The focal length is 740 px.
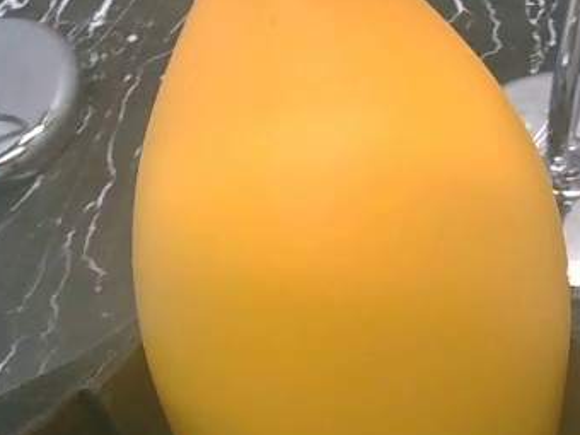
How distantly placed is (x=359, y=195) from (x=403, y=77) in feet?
0.05

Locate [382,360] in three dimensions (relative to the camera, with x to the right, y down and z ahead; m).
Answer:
(0.011, 0.017, 0.089)

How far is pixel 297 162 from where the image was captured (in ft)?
0.28

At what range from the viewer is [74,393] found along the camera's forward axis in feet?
0.31

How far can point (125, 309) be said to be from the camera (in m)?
0.43

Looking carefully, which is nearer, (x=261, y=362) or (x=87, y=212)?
(x=261, y=362)

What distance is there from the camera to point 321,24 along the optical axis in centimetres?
8.7

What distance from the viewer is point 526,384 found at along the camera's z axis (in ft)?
0.32

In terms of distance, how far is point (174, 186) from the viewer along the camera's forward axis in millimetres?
95

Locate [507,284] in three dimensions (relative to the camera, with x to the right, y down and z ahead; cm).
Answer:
(2.8, 0.9, 9.2)

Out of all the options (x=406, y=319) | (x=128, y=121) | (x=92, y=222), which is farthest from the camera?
(x=128, y=121)

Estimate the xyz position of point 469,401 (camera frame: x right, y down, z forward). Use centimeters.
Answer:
(2.3, 2.4, 9.2)

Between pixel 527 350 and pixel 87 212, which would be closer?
pixel 527 350

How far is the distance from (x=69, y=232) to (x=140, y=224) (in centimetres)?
38.1

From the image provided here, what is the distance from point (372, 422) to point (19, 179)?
44.7cm

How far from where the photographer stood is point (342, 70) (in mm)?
86

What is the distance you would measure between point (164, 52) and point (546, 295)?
0.46m

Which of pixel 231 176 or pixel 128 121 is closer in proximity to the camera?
pixel 231 176

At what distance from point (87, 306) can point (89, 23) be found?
8.97 inches

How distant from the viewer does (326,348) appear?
0.09 metres

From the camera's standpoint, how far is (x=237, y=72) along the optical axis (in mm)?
89

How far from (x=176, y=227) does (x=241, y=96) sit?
0.02m

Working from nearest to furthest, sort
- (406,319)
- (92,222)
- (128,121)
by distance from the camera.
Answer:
(406,319) → (92,222) → (128,121)
